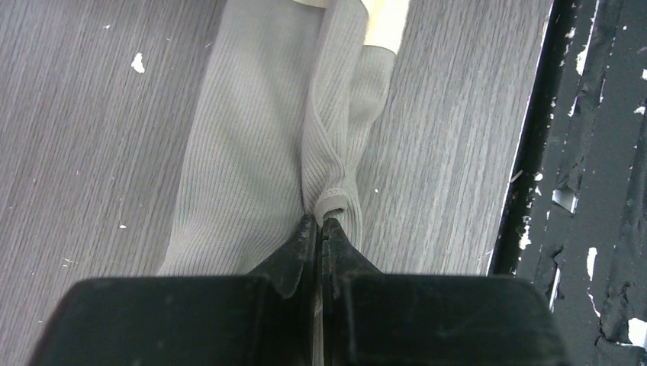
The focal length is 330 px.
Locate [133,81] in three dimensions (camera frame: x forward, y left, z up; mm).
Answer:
(166, 97, 53)

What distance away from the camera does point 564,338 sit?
14.1cm

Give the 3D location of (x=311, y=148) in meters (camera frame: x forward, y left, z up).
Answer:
(0.136, 0.005, 0.015)

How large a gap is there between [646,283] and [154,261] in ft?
0.726

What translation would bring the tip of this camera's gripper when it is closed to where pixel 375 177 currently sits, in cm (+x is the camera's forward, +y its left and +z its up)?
(0.4, -2.7, 2.1)

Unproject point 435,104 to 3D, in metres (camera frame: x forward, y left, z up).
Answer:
(0.155, -0.053, 0.038)

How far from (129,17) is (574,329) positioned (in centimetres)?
25.9

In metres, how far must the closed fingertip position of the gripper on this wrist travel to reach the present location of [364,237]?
0.022

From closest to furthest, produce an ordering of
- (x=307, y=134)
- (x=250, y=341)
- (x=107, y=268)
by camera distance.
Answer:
(x=250, y=341) < (x=307, y=134) < (x=107, y=268)

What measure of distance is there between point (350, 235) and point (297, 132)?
51 mm

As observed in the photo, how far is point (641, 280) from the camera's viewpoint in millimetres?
141

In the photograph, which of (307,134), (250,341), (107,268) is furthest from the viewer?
(107,268)

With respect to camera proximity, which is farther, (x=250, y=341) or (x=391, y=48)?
(x=391, y=48)

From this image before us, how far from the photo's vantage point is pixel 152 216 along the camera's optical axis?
0.160 meters

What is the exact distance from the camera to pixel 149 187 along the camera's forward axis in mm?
161

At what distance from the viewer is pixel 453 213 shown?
15.0 cm

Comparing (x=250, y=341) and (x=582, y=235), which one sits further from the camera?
(x=582, y=235)

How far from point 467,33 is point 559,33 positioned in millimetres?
43

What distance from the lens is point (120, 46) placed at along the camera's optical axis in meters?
0.168

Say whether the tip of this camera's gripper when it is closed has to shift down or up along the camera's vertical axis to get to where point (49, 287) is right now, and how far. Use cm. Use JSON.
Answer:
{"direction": "down", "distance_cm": 3.2}

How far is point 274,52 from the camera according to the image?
5.77 inches

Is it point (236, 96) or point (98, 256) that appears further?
point (98, 256)

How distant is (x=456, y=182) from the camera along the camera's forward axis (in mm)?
151

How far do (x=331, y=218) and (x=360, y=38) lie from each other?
7.7cm

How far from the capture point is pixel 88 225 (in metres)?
0.162

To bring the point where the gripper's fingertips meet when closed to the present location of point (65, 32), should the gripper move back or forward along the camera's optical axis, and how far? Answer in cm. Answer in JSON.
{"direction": "forward", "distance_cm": 2.2}

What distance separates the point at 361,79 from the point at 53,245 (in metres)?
0.169
